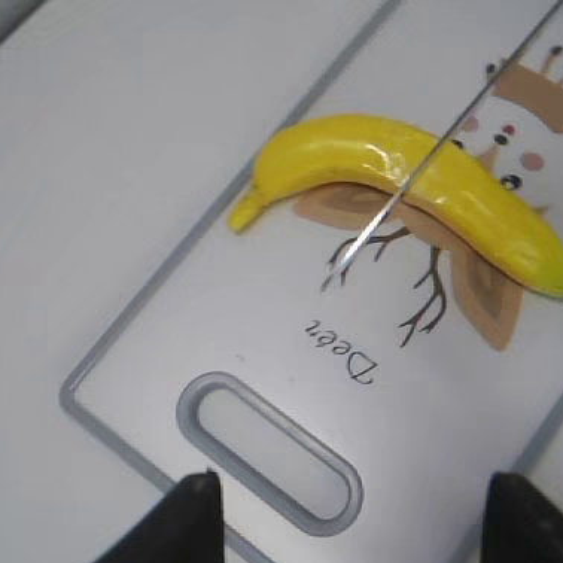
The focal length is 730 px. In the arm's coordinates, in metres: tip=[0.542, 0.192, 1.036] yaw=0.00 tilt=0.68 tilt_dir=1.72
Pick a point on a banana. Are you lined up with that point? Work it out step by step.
Banana: at (344, 148)
Going straight down, the gripper lands at: (401, 559)
Offset right in the picture ≈ -0.024 m
Offset up in the picture ≈ 0.203 m
Picture right, in the arm's axes = (cos(yaw), sin(yaw)) = (cos(0.00), sin(0.00)) = (1.000, 0.000)
Picture up, in the arm's axes = (-sin(yaw), cos(yaw)) = (0.000, 1.000)
Move = offset right × picture right + offset up × picture up = -0.024 × (1.000, 0.000) + 0.203 × (0.000, 1.000) = (-0.024, 0.203) m
Target = tip + move = (0.542, 0.192) + (-0.024, 0.203) = (0.518, 0.395) m
Distance to move = √((-0.024)² + 0.203²) = 0.204 m
Lined up (within 0.02 m)? 0.204 ≥ 0.02, so no
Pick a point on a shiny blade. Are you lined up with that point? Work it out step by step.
Shiny blade: at (338, 268)
Going straight down, the gripper lands at: (401, 559)
Offset right in the picture ≈ -0.031 m
Offset up in the picture ≈ 0.150 m
Picture right, in the arm's axes = (cos(yaw), sin(yaw)) = (cos(0.00), sin(0.00)) = (1.000, 0.000)
Picture up, in the arm's axes = (-sin(yaw), cos(yaw)) = (0.000, 1.000)
Move = offset right × picture right + offset up × picture up = -0.031 × (1.000, 0.000) + 0.150 × (0.000, 1.000) = (-0.031, 0.150) m
Target = tip + move = (0.542, 0.192) + (-0.031, 0.150) = (0.511, 0.342) m
Distance to move = √((-0.031)² + 0.150²) = 0.153 m
Lined up (within 0.02 m)? 0.153 ≥ 0.02, so no
